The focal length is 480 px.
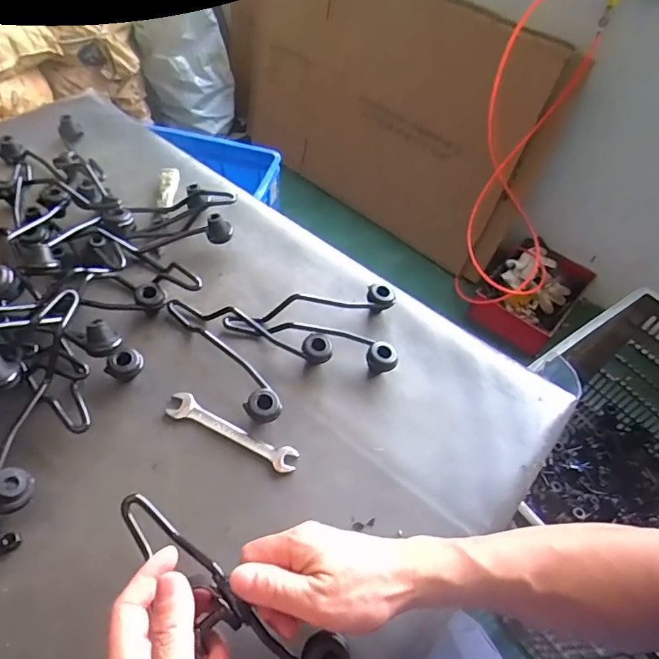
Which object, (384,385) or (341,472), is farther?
(384,385)

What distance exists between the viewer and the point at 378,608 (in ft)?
0.969

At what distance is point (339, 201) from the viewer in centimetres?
192.1

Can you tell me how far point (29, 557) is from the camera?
396 mm

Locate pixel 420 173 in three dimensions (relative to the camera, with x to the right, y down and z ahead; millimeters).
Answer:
(300, -509, 1581)

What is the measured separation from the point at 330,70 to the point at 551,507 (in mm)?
1566

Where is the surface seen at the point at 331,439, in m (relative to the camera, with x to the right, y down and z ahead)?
(0.002, 0.113, 0.479)

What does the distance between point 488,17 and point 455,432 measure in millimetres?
1182

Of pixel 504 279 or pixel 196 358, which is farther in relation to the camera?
pixel 504 279

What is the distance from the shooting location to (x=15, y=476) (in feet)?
1.297

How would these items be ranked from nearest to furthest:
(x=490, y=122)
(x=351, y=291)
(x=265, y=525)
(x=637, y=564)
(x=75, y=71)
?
(x=637, y=564) → (x=265, y=525) → (x=351, y=291) → (x=490, y=122) → (x=75, y=71)

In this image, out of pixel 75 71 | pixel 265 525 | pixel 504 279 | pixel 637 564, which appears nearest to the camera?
pixel 637 564

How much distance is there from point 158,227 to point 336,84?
1.320 meters

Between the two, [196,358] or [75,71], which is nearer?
[196,358]

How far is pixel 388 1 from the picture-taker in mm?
1475

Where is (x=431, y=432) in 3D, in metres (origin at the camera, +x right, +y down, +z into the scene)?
(0.106, 0.108, 0.487)

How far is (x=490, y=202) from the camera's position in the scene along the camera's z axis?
1431mm

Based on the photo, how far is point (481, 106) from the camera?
1297 mm

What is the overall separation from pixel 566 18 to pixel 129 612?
1.450 m

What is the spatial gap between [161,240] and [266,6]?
1628 mm

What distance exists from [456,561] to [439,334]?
11.55 inches

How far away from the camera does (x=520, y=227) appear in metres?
1.459

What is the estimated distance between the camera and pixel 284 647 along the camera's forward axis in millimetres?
325
